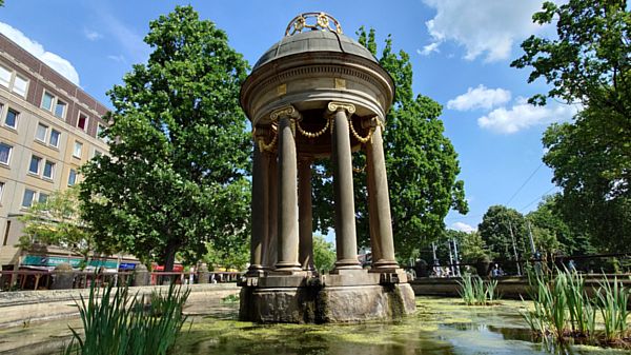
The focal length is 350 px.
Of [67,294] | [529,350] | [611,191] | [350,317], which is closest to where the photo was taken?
[529,350]

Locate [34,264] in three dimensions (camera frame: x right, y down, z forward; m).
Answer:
(-23.95, 7.43, 29.59)

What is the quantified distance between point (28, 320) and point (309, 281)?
697cm

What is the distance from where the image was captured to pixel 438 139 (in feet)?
66.7

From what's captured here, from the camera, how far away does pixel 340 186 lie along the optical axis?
802 centimetres

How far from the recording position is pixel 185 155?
53.8 feet

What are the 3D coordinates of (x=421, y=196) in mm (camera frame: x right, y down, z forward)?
(5805, 1040, 19094)

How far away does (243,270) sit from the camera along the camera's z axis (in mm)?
49312

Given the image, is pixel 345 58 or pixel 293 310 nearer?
pixel 293 310

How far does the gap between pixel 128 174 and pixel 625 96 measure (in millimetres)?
20460

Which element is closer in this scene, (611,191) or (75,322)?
(75,322)

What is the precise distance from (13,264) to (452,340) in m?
36.2

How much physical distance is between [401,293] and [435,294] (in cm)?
910

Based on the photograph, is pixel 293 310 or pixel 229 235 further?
pixel 229 235

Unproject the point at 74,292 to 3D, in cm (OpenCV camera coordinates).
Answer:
(-751, 357, 1081)

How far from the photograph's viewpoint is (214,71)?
18297mm

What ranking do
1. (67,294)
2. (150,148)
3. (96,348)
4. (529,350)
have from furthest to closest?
(150,148) > (67,294) > (529,350) > (96,348)

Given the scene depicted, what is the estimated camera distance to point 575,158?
3145 cm

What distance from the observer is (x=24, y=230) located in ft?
89.9

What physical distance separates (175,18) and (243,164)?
8641 millimetres

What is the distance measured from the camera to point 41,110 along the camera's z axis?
108 feet

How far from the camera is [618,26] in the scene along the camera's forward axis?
12.9 meters

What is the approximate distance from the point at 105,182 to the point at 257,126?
966 cm
